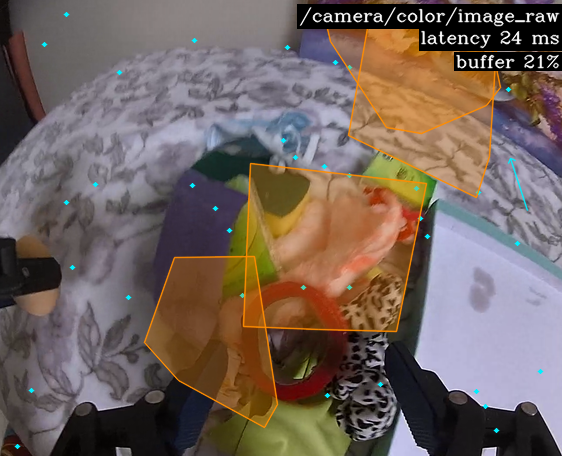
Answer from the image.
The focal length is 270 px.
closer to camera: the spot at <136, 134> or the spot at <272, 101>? It's the spot at <136, 134>.
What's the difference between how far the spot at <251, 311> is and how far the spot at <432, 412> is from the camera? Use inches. My estimate is 2.9 inches.
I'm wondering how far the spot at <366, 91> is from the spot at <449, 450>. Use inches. Close to 17.1 inches.
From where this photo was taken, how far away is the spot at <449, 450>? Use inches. 1.5 inches from the camera.
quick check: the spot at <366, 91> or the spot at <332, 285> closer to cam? The spot at <332, 285>, it seems.
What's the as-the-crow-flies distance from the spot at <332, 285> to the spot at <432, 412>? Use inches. approx 3.4 inches
